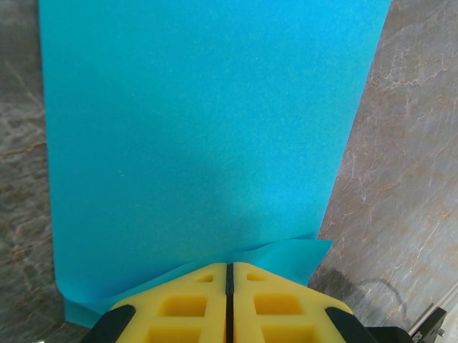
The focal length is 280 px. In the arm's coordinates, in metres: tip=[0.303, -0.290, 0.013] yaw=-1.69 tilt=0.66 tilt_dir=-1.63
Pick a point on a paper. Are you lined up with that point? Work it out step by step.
Paper: at (201, 114)
Going straight down, the gripper lands at: (227, 274)
Error right in the picture ≈ -0.007 m
Error up in the picture ≈ 0.056 m
Picture right, in the arm's axes = (cos(yaw), sin(yaw)) = (cos(-1.69), sin(-1.69)) = (-0.119, -0.993)
Picture up, in the arm's axes = (-sin(yaw), cos(yaw)) = (0.993, -0.119)
Move = error right × picture right + error up × picture up = -0.007 × (-0.119, -0.993) + 0.056 × (0.993, -0.119) = (0.056, 0.000) m
Goal = tip + move = (0.303, -0.290) + (0.056, 0.000) = (0.359, -0.290) m
Length of the move = √(0.056² + 0.000²) = 0.056 m
Lined up (within 0.02 m)? 0.056 ≥ 0.02, so no
